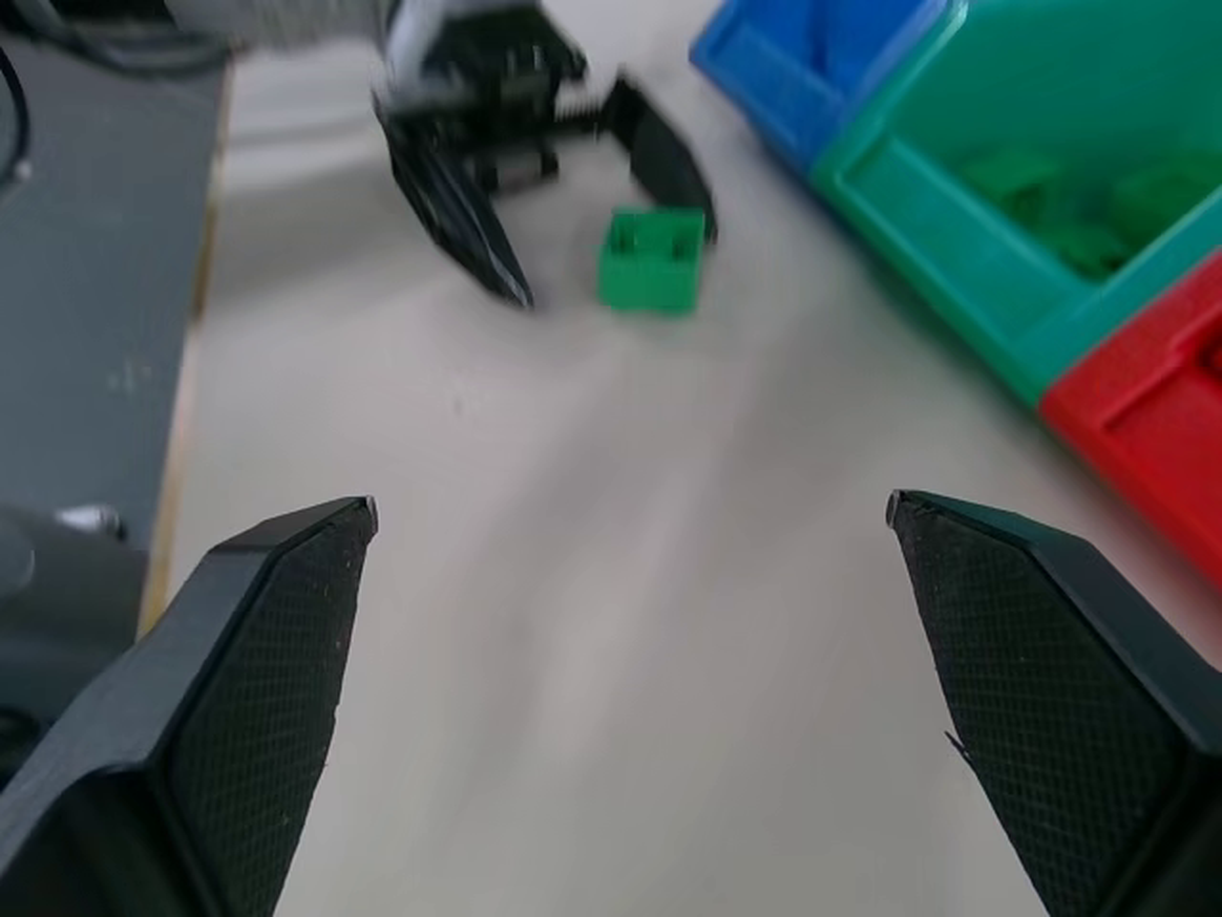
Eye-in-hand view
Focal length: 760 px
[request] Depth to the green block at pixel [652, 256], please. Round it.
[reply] approx. 25cm
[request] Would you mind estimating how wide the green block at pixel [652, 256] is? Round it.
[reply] approx. 3cm
